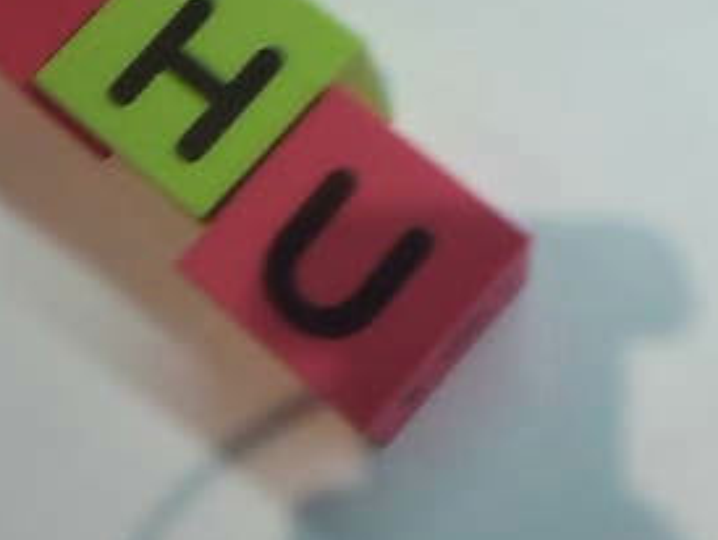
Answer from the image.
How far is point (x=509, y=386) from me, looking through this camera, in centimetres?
27.0

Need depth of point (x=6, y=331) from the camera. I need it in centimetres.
29.2

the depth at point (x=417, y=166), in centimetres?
23.3

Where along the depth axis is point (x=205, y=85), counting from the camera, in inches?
9.7

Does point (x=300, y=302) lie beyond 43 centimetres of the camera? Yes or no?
no

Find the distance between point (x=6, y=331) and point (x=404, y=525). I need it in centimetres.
10.6

